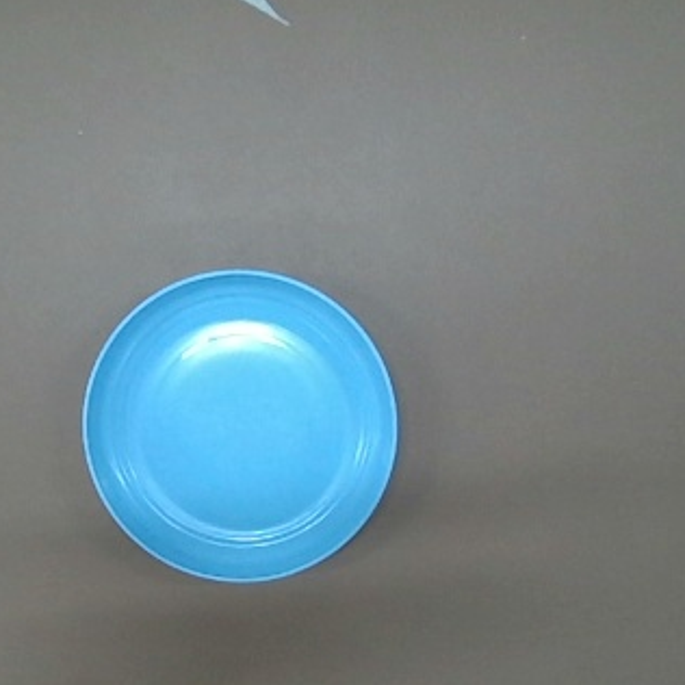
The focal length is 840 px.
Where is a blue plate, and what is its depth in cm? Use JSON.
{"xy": [241, 428], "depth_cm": 55.0}
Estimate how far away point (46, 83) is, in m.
0.536
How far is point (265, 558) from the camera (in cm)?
55.0
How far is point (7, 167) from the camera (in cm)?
54.3
